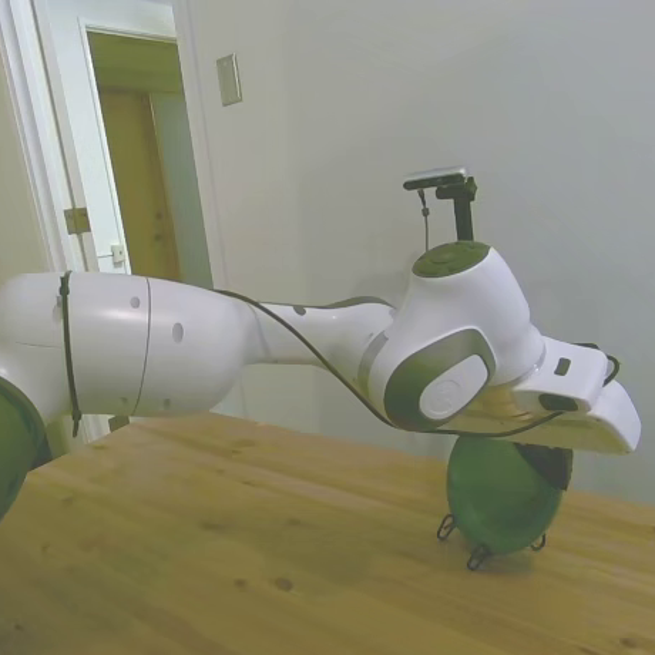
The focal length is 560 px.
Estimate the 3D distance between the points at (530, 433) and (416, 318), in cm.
21.7
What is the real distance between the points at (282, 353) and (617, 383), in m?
0.314
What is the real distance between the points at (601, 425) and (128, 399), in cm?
42.9
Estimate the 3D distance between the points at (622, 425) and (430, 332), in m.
0.204
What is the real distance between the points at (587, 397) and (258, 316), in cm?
30.3
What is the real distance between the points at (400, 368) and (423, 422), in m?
0.055
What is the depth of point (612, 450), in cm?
54.0
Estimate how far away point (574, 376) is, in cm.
51.3
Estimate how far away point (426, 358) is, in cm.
47.8
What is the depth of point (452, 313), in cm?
48.3
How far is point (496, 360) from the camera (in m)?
0.512
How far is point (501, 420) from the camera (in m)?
0.606
